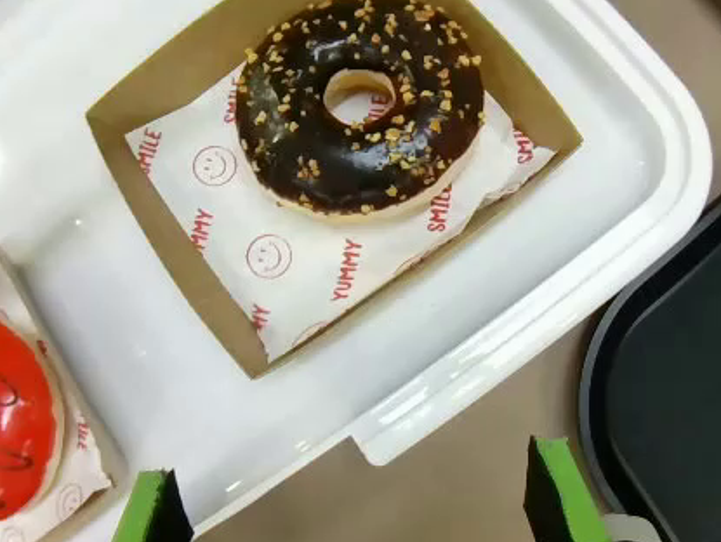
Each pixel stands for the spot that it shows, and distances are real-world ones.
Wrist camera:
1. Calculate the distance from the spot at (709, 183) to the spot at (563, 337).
0.092 m
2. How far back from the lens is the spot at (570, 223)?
0.227 m
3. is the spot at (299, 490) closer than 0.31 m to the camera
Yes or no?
yes
